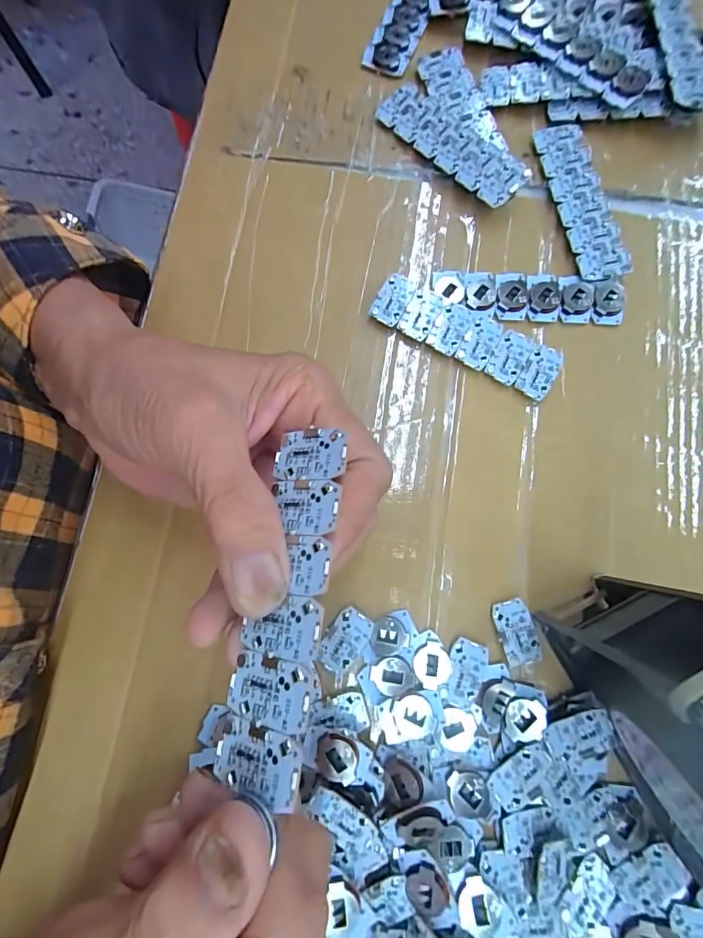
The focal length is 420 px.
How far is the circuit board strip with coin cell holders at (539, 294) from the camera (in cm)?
23.9
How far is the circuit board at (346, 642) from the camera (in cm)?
20.4
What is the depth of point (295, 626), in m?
0.13
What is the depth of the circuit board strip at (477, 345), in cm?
23.6
